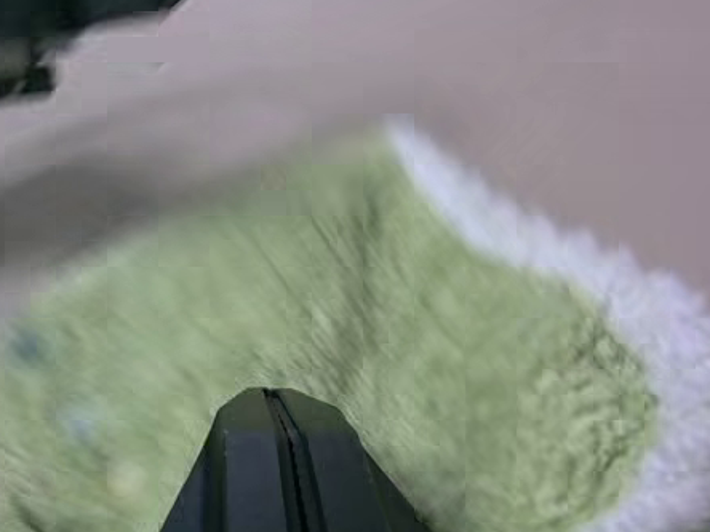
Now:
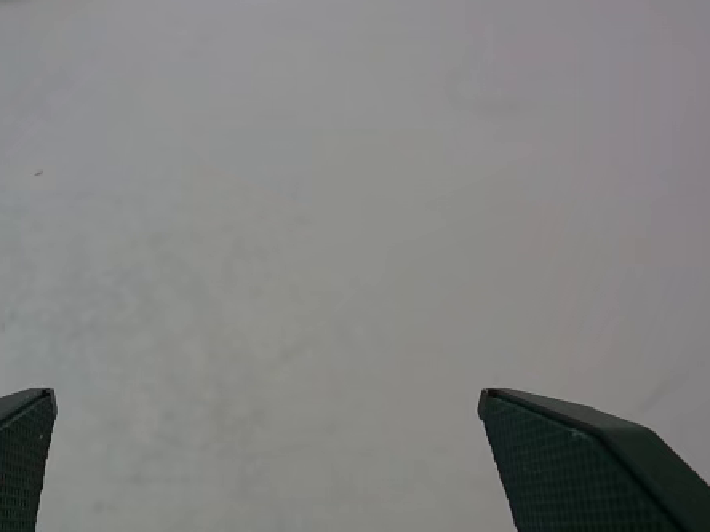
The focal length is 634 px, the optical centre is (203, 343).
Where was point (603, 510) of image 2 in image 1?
on the gripper
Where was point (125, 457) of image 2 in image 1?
hidden
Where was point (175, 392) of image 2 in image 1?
hidden
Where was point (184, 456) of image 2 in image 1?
hidden
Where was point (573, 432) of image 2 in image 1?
on the gripper
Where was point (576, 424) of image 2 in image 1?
on the gripper
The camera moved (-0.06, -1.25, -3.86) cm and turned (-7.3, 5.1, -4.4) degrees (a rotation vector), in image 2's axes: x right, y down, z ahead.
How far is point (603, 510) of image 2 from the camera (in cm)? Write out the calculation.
Same point in image 1: it moves with the camera, so can't triangulate
Estimated depth ~ 7.1 cm
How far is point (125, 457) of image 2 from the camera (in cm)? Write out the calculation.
Same point in image 1: hidden, so can't triangulate
Estimated depth ~ 18.6 cm
